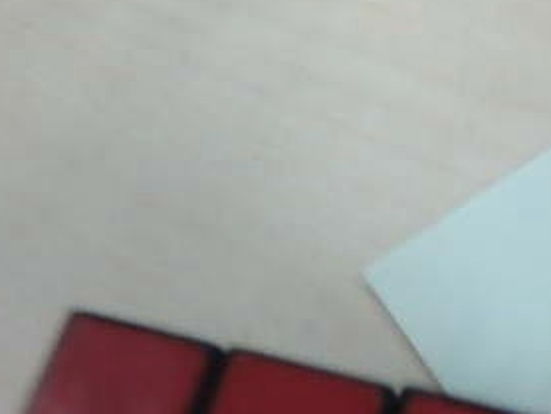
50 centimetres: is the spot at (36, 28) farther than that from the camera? No
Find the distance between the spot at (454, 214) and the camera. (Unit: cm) The depth is 16.3 centimetres.
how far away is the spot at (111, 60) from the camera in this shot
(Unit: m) The camera is 0.200 metres from the spot at (111, 60).
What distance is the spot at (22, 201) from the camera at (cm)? It's about 18.7 centimetres away.
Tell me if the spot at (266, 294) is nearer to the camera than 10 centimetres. No
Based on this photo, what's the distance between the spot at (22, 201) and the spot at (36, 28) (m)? It's about 0.045 metres.
